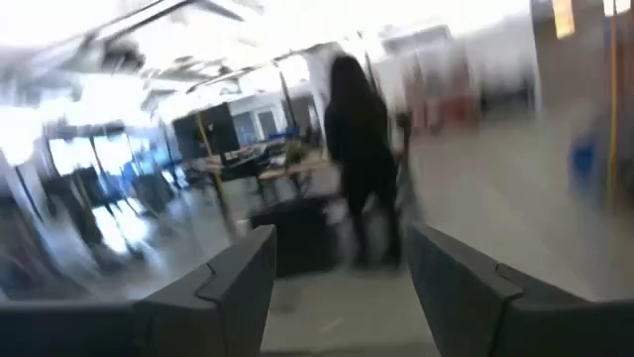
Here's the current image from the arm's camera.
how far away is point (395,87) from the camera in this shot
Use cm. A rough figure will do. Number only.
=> 378
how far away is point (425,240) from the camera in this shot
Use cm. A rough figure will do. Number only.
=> 9
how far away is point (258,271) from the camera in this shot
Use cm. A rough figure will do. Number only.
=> 8
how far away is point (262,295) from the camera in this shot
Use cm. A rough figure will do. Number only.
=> 8
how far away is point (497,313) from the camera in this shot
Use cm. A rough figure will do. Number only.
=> 6
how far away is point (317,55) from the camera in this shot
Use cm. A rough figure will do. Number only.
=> 378
